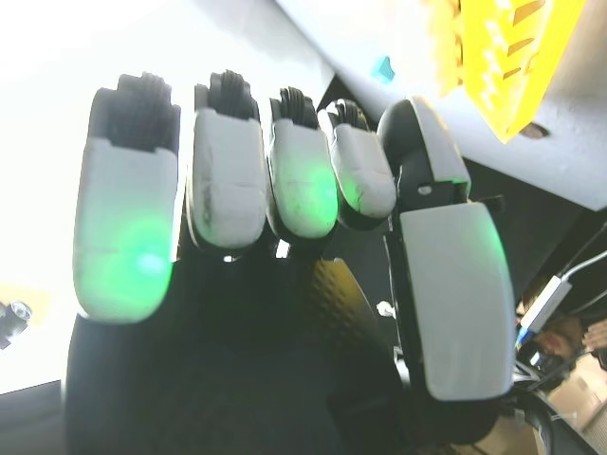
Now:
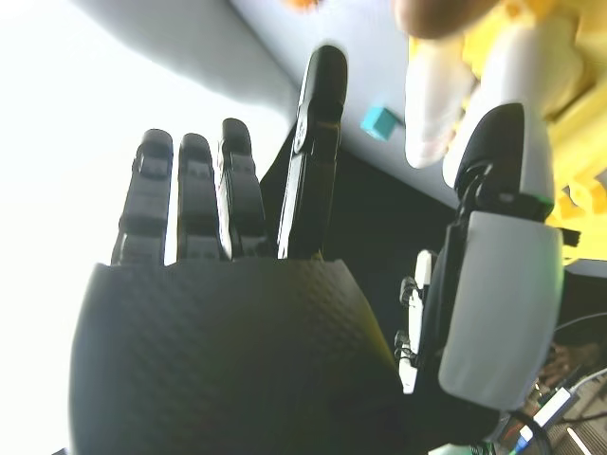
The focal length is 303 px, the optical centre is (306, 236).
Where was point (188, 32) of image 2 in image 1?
[243, 16]
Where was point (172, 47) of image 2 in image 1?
[233, 26]
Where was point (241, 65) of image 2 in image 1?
[279, 40]
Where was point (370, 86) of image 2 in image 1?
[371, 38]
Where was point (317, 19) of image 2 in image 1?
out of view
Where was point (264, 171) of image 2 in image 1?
hidden
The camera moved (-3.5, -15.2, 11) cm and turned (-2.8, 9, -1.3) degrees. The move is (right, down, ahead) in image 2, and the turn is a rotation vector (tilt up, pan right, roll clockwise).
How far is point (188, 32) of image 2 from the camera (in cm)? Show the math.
Match in image 1: (243, 16)
Lens distortion: too large to triangulate
Depth ≈ 29.9 cm
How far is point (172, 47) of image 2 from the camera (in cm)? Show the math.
Match in image 1: (233, 26)
Lens distortion: too large to triangulate
Depth ≈ 29.7 cm
